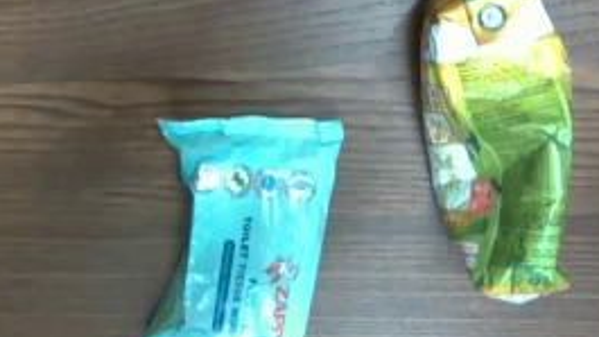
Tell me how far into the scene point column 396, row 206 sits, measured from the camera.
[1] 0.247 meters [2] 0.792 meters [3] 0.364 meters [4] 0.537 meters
3
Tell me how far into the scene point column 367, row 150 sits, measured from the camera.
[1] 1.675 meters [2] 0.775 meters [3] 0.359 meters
3
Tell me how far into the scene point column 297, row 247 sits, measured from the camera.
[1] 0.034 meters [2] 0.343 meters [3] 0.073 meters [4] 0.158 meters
2
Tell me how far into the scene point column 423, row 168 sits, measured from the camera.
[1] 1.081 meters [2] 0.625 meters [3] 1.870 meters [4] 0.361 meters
4
